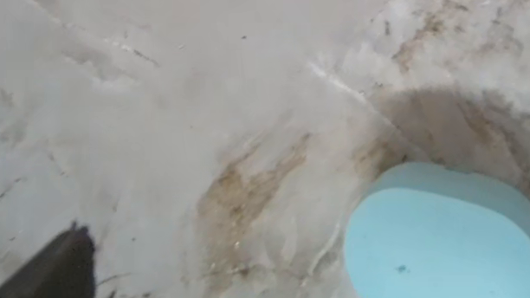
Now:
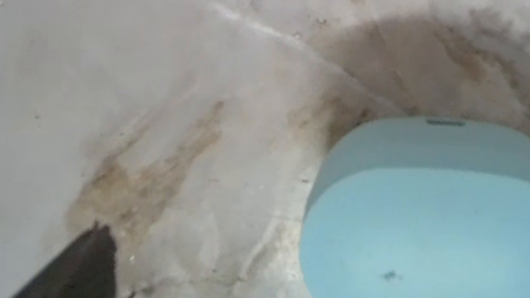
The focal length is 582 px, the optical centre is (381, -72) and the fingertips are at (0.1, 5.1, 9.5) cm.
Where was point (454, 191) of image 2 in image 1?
[452, 214]
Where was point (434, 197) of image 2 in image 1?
[438, 216]
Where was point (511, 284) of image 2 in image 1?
out of view
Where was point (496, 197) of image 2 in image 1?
[484, 229]
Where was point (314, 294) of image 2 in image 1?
[357, 295]
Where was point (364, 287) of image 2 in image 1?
[385, 276]
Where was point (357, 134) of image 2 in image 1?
[394, 169]
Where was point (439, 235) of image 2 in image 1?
[440, 246]
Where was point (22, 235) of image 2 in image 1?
[169, 212]
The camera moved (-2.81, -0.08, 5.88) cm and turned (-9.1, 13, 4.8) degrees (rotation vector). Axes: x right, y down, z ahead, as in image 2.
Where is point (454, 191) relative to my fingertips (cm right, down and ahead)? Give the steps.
Match in image 1: (452, 214)
Lens distortion: small
Corrected for the turn = (452, 214) rotated by (9.1, -13, -4.8) degrees = (337, 104)
Shift in x = 337 − 454 = -117 px
Pixels from centre = 337 − 381 = -44 px
Depth = (focal length × move right − pixels from centre × move ahead) ÷ shift = (582 × (-2.81) − (-44) × 5.88) ÷ (-117) = (-1635.42 − (-258.72)) ÷ (-117) = -1376.7 ÷ (-117) = 11.8 cm
Right of the camera ≈ 1.5 cm
Down from the camera ≈ 5.0 cm
From the fingertips = (right, down, depth) − fingertips = (1.5, 5.0, 11.8) − (0.1, 5.1, 9.5) = (1.4, -0.1, 2.3) cm
Would the fingertips close on that exact spot? no
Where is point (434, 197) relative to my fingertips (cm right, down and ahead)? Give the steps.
Match in image 1: (438, 216)
Lens distortion: small
Corrected for the turn = (438, 216) rotated by (9.1, -13, -4.8) degrees = (325, 108)
Shift in x = 325 − 434 = -109 px
Pixels from centre = 325 − 381 = -56 px
Depth = (focal length × move right − pixels from centre × move ahead) ÷ shift = (582 × (-2.81) − (-56) × 5.88) ÷ (-109) = (-1635.42 − (-329.28)) ÷ (-109) = -1306.14 ÷ (-109) = 12.0 cm
Right of the camera ≈ 1.1 cm
Down from the camera ≈ 5.2 cm
From the fingertips = (right, down, depth) − fingertips = (1.1, 5.2, 12.0) − (0.1, 5.1, 9.5) = (1.0, 0.1, 2.5) cm
Would the fingertips close on that exact spot? no
